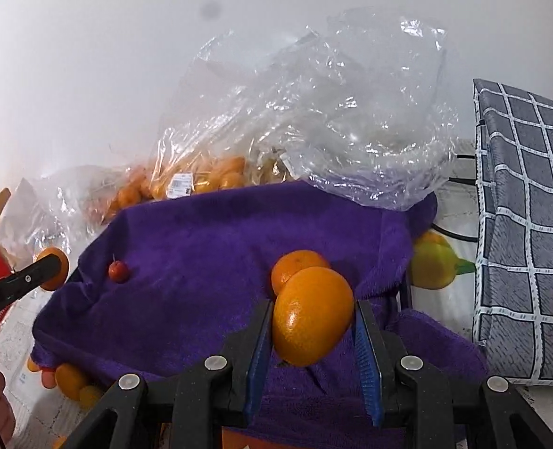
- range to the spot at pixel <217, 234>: 30.2cm
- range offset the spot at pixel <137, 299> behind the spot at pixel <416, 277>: 5.6cm
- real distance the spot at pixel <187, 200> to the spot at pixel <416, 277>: 25.0cm
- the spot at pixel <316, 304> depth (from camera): 10.3cm
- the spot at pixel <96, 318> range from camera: 24.2cm
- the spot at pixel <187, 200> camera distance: 32.1cm
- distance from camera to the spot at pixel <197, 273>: 25.8cm
